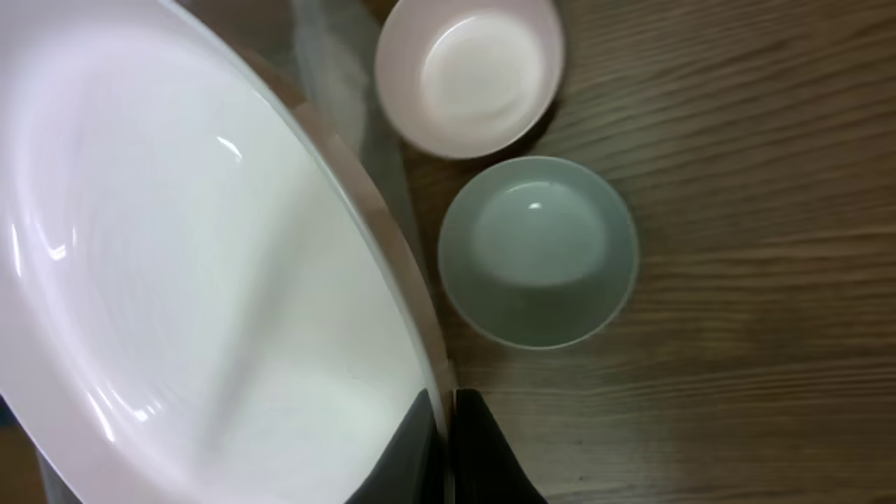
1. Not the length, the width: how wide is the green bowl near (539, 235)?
14.0 cm
